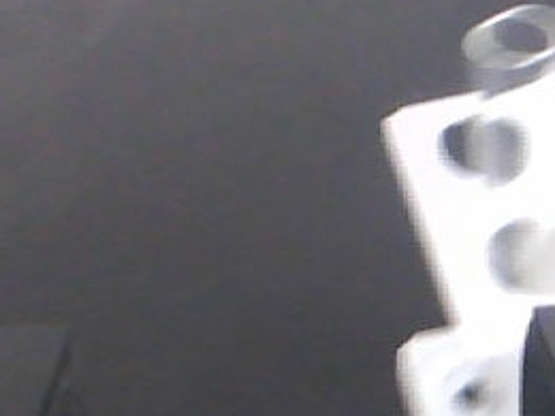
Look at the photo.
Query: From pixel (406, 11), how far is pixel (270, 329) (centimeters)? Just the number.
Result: 17.4
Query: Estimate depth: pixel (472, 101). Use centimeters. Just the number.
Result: 25.2
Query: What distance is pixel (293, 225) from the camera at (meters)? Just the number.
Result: 0.355
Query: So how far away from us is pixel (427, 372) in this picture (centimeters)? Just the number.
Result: 29.9
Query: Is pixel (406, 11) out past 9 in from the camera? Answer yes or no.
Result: Yes
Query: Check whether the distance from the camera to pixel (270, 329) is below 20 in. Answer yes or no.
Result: Yes
